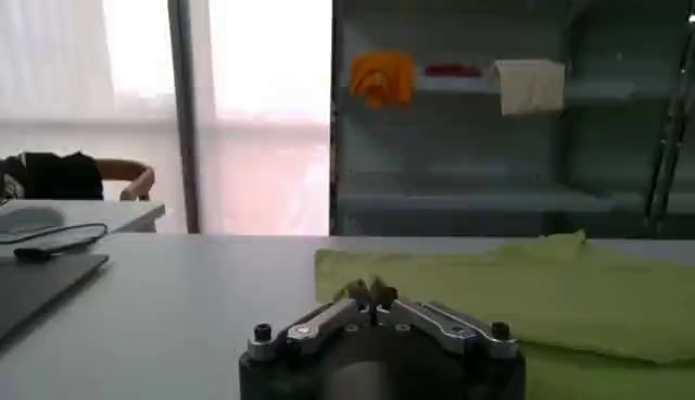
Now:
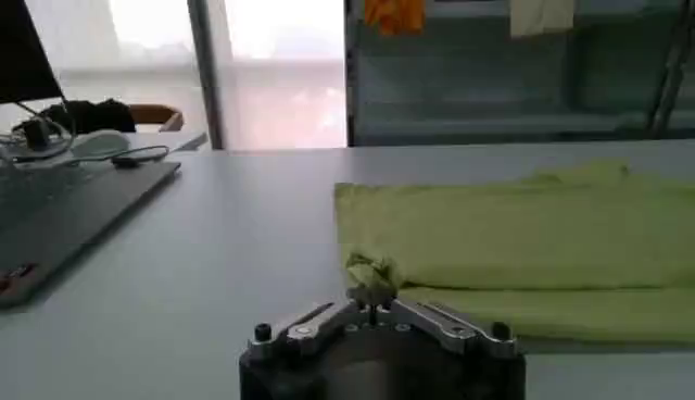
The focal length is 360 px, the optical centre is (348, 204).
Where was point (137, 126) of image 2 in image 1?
[103, 182]
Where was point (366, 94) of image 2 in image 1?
[351, 161]
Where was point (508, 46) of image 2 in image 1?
[499, 121]
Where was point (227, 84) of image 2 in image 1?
[207, 143]
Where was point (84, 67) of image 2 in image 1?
[57, 118]
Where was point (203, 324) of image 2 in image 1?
out of view
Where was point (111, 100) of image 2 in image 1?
[79, 153]
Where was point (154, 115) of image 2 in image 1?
[123, 171]
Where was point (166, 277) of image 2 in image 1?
out of view
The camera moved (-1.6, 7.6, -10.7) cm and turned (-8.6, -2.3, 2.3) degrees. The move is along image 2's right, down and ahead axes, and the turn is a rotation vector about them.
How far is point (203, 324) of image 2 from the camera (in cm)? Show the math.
In image 1: out of view, so can't triangulate
Estimated depth ≈ 24.8 cm
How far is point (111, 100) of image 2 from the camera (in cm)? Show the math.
In image 1: (79, 153)
Lens distortion: small
With the camera's turn undone = (79, 153) rotated by (8.6, 2.3, -2.3) degrees = (90, 109)
Parallax in x = 90 - 111 = -21 px
Pixels from centre = 90 - 348 = -258 px
Depth = (focal length * move right - pixels from centre * move ahead) / parallax = (360 * (-1.6) - (-258) * (-10.7)) / (-21) = (-576 - 2760.6) / (-21) = -3336.6 / (-21) = 158.9 cm
